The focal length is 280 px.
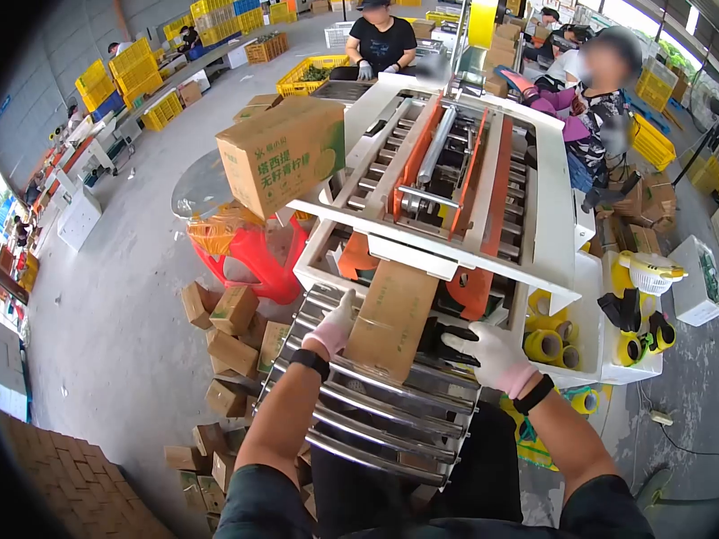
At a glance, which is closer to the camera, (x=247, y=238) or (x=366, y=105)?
(x=366, y=105)

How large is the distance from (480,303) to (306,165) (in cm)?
37.8

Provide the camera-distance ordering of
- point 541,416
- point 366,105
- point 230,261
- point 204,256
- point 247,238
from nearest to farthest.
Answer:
point 541,416
point 366,105
point 247,238
point 204,256
point 230,261

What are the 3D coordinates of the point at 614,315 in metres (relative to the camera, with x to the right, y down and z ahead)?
(0.910, 0.179, 0.662)

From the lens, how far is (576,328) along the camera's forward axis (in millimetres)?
827

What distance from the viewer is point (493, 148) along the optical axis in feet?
1.590

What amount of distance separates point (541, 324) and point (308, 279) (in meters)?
0.928

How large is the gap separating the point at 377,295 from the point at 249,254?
644mm

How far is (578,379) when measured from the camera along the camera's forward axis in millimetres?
630

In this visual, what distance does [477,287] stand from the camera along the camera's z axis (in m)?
0.477

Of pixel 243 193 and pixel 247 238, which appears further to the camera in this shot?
pixel 247 238

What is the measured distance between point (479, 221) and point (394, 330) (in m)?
0.218

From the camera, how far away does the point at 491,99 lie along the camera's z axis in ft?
1.852

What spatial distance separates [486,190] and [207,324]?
1.222m

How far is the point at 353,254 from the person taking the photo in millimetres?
549

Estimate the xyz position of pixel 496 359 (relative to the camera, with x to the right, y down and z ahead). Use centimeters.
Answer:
(18.8, 12.9, 33.7)

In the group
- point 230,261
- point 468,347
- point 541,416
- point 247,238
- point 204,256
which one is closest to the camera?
point 541,416

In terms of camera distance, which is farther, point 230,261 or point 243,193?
point 230,261

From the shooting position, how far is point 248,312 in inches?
39.82

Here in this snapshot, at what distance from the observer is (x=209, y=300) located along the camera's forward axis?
1160 mm

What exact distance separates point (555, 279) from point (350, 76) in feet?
5.912

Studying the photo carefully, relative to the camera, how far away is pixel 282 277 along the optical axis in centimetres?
105.7

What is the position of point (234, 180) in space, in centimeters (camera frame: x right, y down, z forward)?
(-19.4, -13.3, 37.6)
